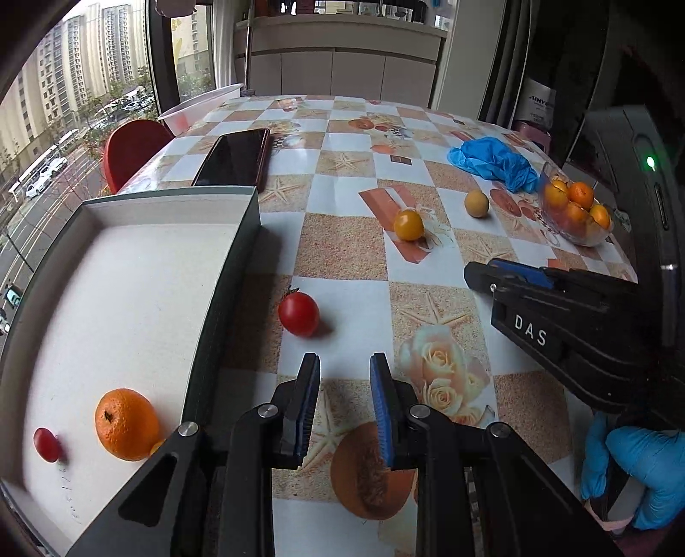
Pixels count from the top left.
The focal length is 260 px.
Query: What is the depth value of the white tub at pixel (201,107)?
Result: Maybe 689 mm.
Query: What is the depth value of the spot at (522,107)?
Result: Maybe 1005 mm.
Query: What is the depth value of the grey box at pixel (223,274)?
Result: Maybe 128 mm.
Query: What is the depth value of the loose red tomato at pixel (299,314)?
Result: Maybe 132 mm.
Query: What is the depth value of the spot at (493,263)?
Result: Maybe 169 mm.
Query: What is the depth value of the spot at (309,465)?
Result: Maybe 107 mm.
